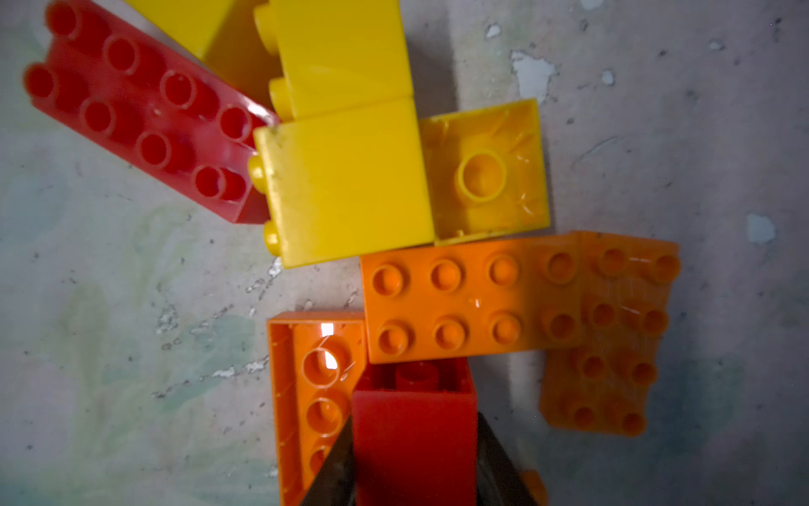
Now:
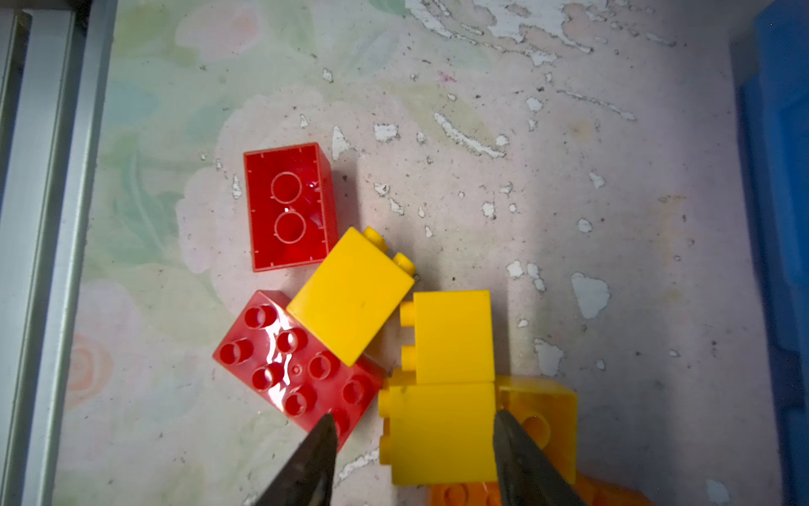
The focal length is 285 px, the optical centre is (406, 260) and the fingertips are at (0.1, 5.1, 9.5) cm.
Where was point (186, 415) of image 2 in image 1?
[59, 227]
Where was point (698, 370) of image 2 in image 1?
[750, 66]
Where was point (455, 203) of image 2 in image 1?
out of view
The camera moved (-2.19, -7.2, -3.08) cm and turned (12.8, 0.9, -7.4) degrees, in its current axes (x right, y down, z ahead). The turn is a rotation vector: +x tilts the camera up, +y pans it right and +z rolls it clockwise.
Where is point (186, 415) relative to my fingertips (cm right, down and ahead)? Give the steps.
Match in image 1: (59, 227)
Lens distortion: small
Without the rotation = (59, 227) rotated by (-12.8, -0.9, 7.4) degrees = (57, 246)
Shift in y = 246 - 415 = -169 px
Pixels from centre = 246 - 260 = -14 px
Depth = (focal length · move down - pixels from centre · move ahead) / shift = (285 · (-7.2) - (-14) · (-3.08)) / (-169) = (-2052 - 43.12) / (-169) = -2095.12 / (-169) = 12.4 cm
Right of the camera ≈ -9.7 cm
Down from the camera ≈ 6.3 cm
From the fingertips = (right, down, depth) - fingertips = (-9.7, 6.3, 12.4) - (0.1, 5.1, 9.5) = (-9.8, 1.2, 2.9) cm
If I closed now, would that point be between the fingertips? no
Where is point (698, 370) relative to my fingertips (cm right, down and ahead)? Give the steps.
Match in image 1: (750, 66)
Lens distortion: small, but non-square pixels can throw off triangulation
Estimated depth ≈ 13.7 cm
Right of the camera ≈ 14.1 cm
Down from the camera ≈ 4.9 cm
From the fingertips = (right, down, depth) - fingertips = (14.1, 4.9, 13.7) - (0.1, 5.1, 9.5) = (14.0, -0.2, 4.2) cm
If I closed now, would that point be between the fingertips? no
